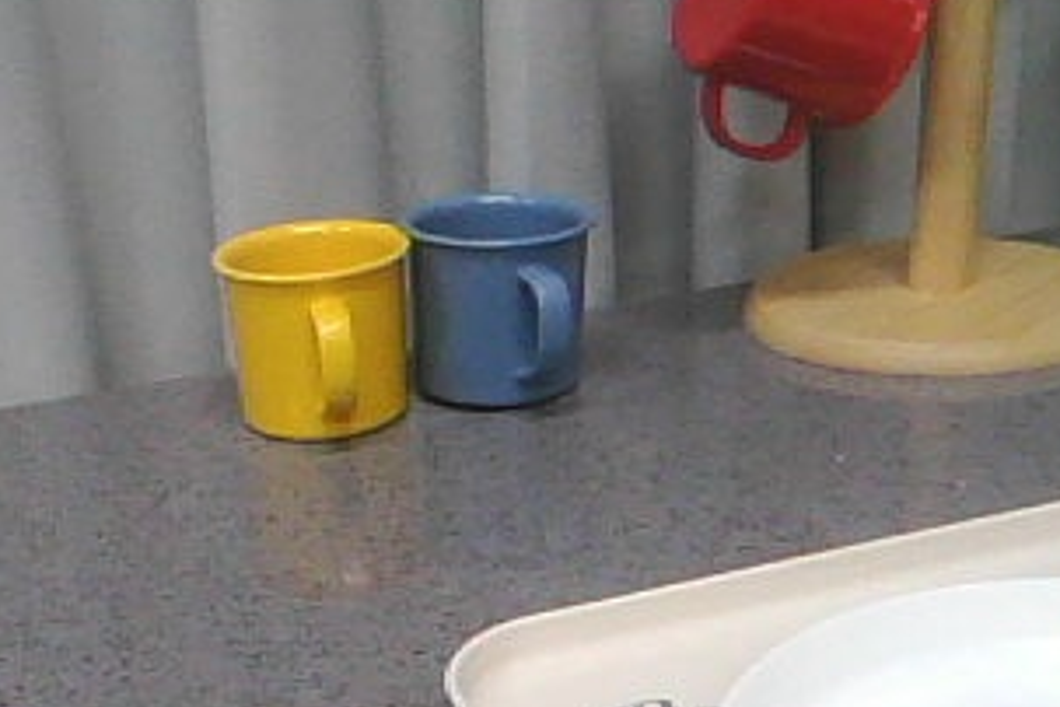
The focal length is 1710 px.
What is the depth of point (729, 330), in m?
0.738
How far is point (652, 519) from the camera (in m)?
0.572
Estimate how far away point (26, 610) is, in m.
0.554
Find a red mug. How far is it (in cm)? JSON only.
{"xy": [806, 1], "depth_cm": 61.7}
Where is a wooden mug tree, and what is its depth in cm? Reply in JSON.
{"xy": [946, 299], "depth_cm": 70.5}
